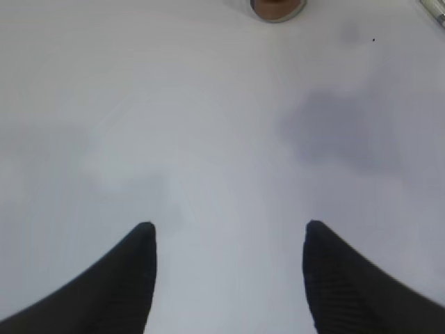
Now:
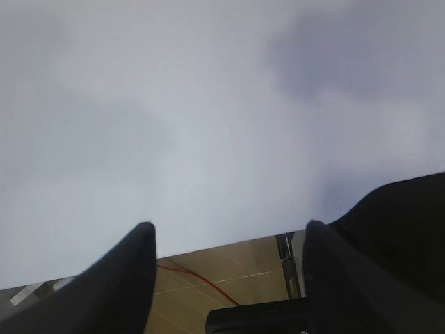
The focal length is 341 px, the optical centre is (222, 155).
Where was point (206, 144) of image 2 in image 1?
[225, 280]
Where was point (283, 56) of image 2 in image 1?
[292, 197]
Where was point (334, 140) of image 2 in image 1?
hidden
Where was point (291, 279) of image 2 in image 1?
out of view
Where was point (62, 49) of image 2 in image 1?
[100, 195]
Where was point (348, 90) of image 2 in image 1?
[355, 227]
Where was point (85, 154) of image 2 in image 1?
hidden
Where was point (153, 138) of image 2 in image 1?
[175, 274]
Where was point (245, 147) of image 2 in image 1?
[262, 283]
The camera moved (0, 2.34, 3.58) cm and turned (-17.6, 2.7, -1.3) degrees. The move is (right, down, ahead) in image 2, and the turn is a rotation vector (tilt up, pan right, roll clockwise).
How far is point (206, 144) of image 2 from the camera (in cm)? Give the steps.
Match in image 1: (225, 280)
Lens distortion: small
Without the rotation = (225, 280) rotated by (17.6, -2.7, 1.3) degrees = (208, 170)
Disparity in y = 170 - 144 = 26 px
Pixels from centre = 170 - 155 = 15 px
Depth = (focal length * move down - pixels from centre * move ahead) / disparity = (341 * 2.34 - 15 * 3.58) / 26 = (797.94 - 53.7) / 26 = 744.24 / 26 = 28.6 cm
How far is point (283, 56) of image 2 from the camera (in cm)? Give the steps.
Match in image 1: (292, 197)
Lens distortion: small
Without the rotation = (292, 197) rotated by (17.6, -2.7, 1.3) degrees = (276, 93)
Disparity in y = 93 - 56 = 37 px
Pixels from centre = 93 - 155 = -62 px
Depth = (focal length * move down - pixels from centre * move ahead) / disparity = (341 * 2.34 - (-62) * 3.58) / 37 = (797.94 - (-221.96)) / 37 = 1019.9 / 37 = 27.6 cm
